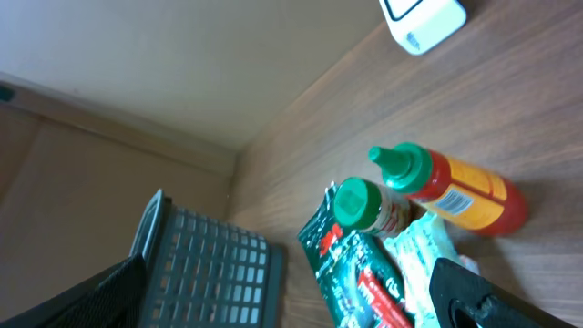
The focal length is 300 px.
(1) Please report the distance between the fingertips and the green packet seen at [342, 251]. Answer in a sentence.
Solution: The separation between the fingertips and the green packet seen at [342, 251] measures 38 cm.
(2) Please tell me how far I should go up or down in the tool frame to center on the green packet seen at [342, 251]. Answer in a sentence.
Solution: In the end effector's frame, the vertical correction needed to align with the green packet seen at [342, 251] is 24 cm down.
